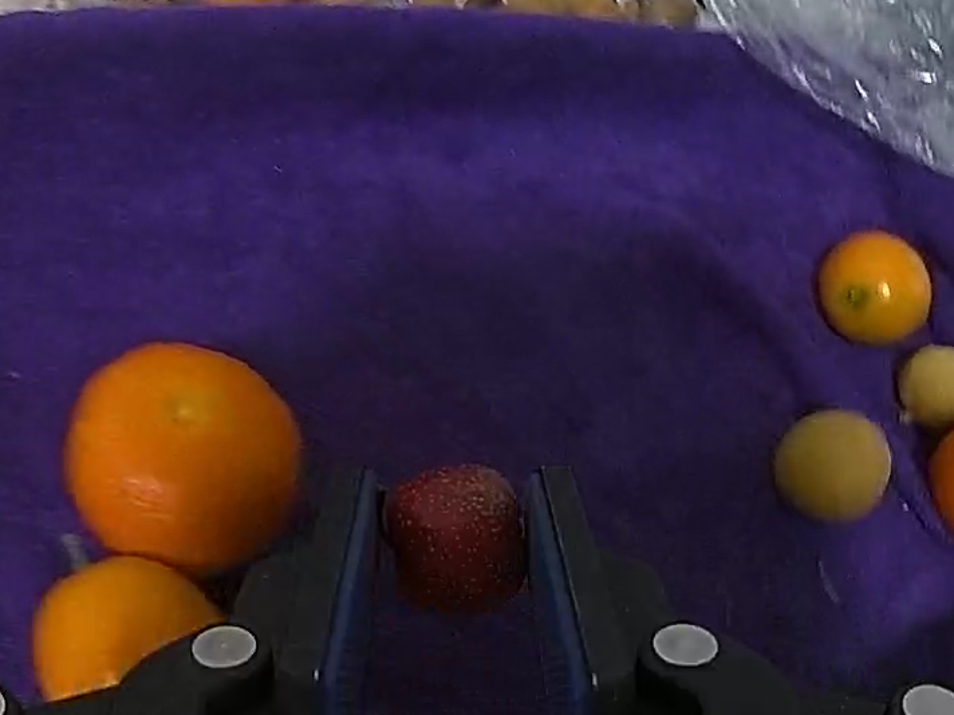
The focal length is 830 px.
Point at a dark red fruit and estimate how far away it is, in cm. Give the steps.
Location: (458, 537)
Edges: (440, 469), (475, 611)
Size in pixels = sqrt((475 - 440)^2 + (611 - 469)^2) = 146 px
True size: about 2.2 cm
Distance = focal length * true size / size in pixels = 830 * 2.2 / 146 = 12.5 cm
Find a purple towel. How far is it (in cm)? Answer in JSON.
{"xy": [511, 241], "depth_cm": 21.1}
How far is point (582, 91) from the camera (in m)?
0.236
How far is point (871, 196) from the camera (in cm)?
25.8
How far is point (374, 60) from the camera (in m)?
0.210
